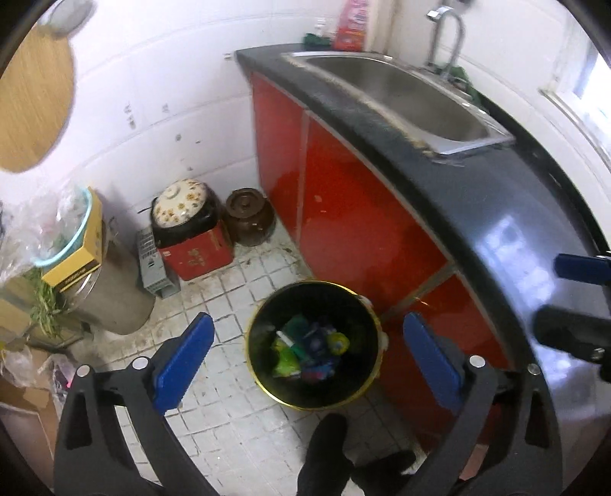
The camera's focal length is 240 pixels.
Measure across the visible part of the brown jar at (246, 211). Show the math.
Real size ~ 25.2 cm
Opposite edges: (238, 189), (260, 244)
Apparent size = sqrt((260 - 238)**2 + (244 - 189)**2) = 59 px
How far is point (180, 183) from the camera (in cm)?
74.9
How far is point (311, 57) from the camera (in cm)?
44.5
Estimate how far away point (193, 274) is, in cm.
90.3
